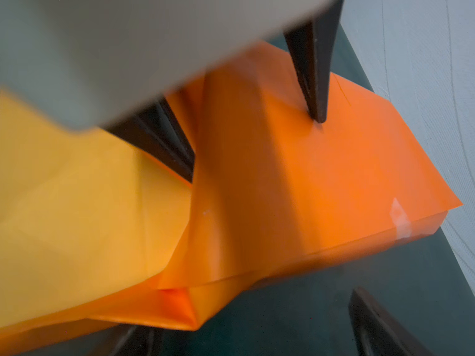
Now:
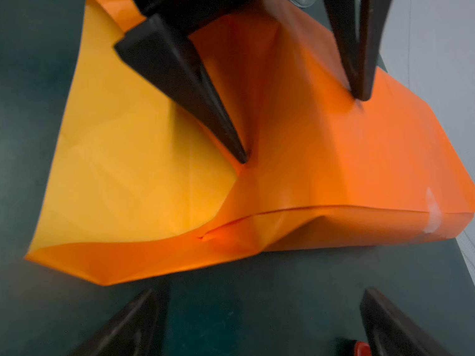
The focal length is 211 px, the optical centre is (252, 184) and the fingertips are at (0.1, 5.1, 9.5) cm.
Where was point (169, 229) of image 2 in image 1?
[119, 284]
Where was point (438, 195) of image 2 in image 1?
[406, 204]
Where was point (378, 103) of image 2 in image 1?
[337, 119]
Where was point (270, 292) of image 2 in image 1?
[242, 329]
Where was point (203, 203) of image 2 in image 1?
[161, 253]
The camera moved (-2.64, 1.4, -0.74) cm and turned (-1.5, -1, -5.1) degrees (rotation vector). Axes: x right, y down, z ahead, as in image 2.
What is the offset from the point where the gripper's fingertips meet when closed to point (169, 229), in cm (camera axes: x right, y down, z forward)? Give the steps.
Same point in image 1: (119, 284)
Lens distortion: small
With the camera's turn undone = (119, 284) rotated by (1.5, 1, 5.1) degrees = (118, 265)
Parallax in x = 118 − 169 = -51 px
Pixels from centre = 118 − 252 = -134 px
Depth = (focal length × move right − pixels from centre × move ahead) ÷ parallax = (211 × (-2.64) − (-134) × (-0.74)) ÷ (-51) = (-557.04 − 99.16) ÷ (-51) = -656.2 ÷ (-51) = 12.9 cm
Right of the camera ≈ -5.1 cm
Down from the camera ≈ 2.6 cm
From the fingertips = (right, down, depth) − fingertips = (-5.1, 2.6, 12.9) − (0.1, 5.1, 9.5) = (-5.2, -2.5, 3.4) cm
Would closing now pinch that exact spot? no
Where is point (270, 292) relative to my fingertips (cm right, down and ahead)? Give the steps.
Same point in image 1: (242, 329)
Lens distortion: small
With the camera's turn undone = (242, 329) rotated by (1.5, 1, 5.1) degrees = (233, 320)
Parallax in x = 233 − 270 = -37 px
Pixels from centre = 233 − 252 = -19 px
Depth = (focal length × move right − pixels from centre × move ahead) ÷ parallax = (211 × (-2.64) − (-19) × (-0.74)) ÷ (-37) = (-557.04 − 14.06) ÷ (-37) = -571.1 ÷ (-37) = 15.4 cm
Right of the camera ≈ 1.3 cm
Down from the camera ≈ 7.4 cm
From the fingertips = (right, down, depth) − fingertips = (1.3, 7.4, 15.4) − (0.1, 5.1, 9.5) = (1.2, 2.3, 5.9) cm
Would closing now pinch that exact spot? no
